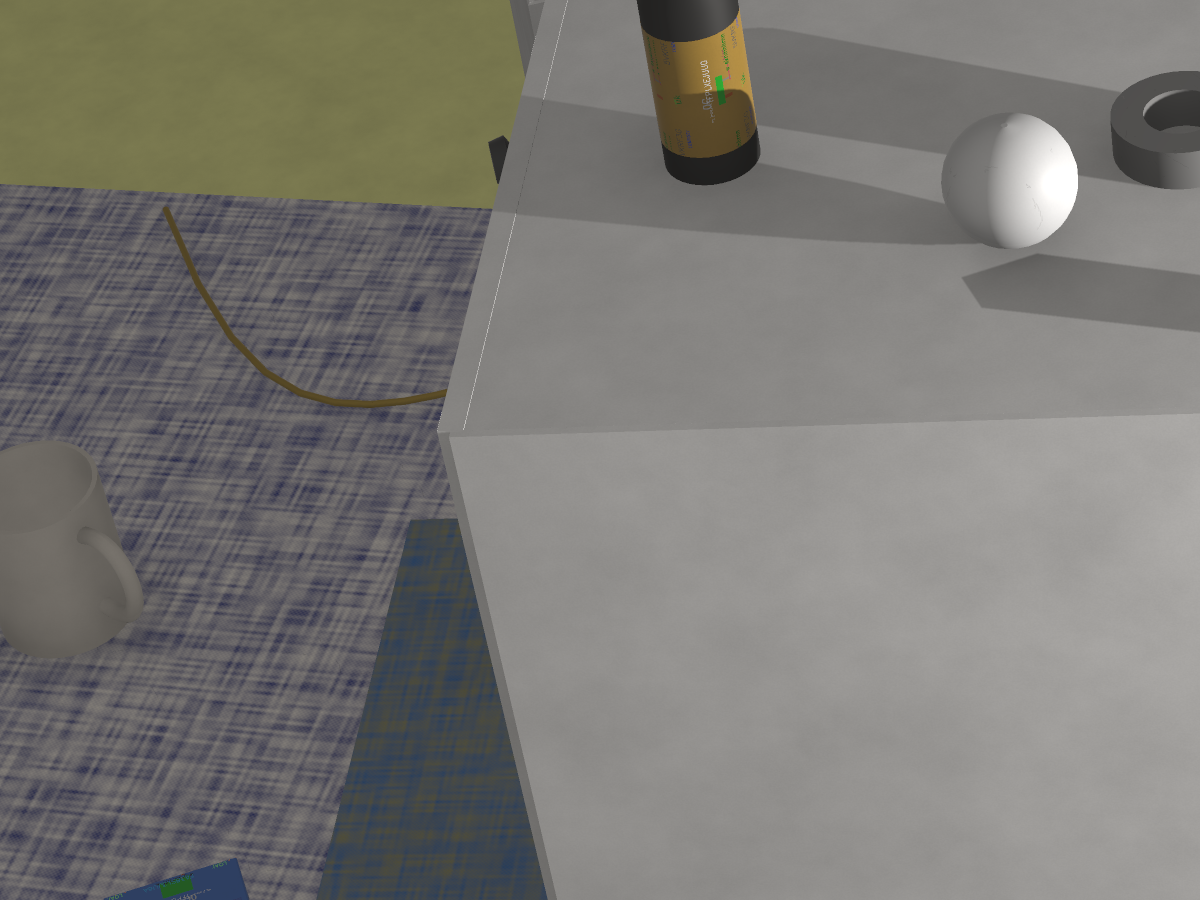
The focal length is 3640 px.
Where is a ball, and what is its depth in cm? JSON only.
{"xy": [1009, 180], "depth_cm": 148.9}
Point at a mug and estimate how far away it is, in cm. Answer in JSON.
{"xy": [60, 554], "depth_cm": 206.2}
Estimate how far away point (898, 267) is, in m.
1.530
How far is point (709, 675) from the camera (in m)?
1.560
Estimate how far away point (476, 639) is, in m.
2.062
